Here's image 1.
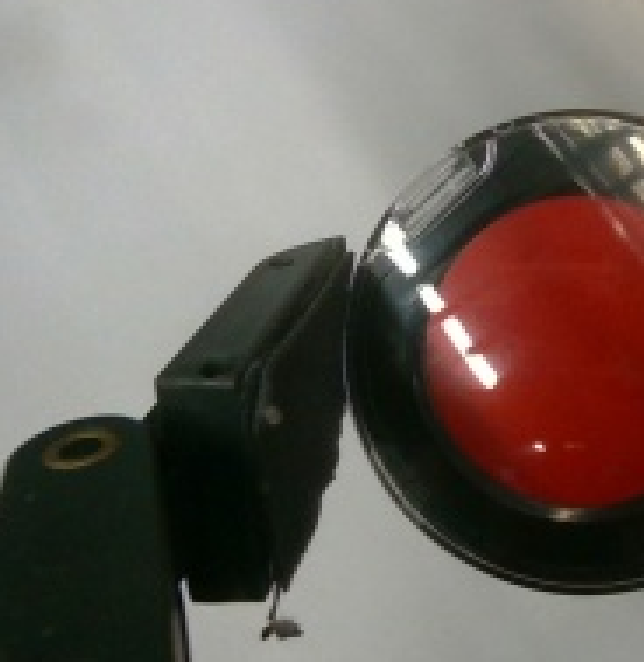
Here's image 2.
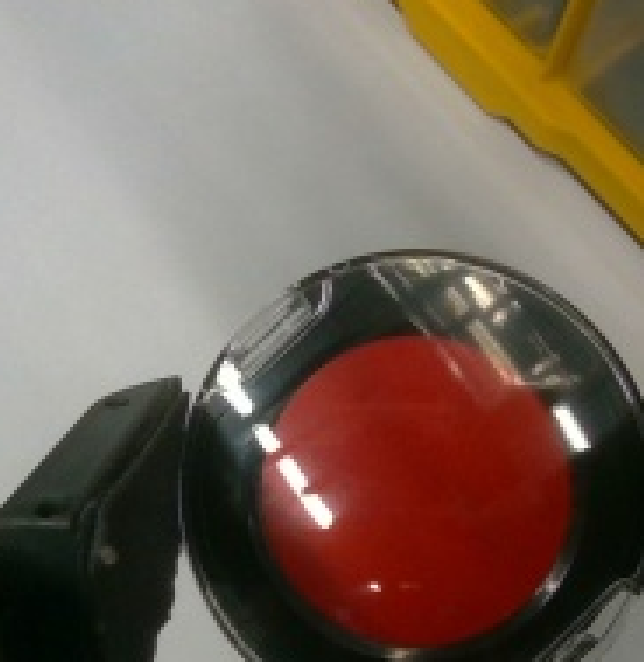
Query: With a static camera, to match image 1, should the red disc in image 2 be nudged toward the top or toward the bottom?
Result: Toward the top.
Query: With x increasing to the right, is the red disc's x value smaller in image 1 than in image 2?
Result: No.
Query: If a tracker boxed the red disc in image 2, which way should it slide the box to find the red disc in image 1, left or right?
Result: Right.
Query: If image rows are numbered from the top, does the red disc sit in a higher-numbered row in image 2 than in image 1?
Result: Yes.
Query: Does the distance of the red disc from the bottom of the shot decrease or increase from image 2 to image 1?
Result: Increase.
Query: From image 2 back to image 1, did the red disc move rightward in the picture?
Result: Yes.
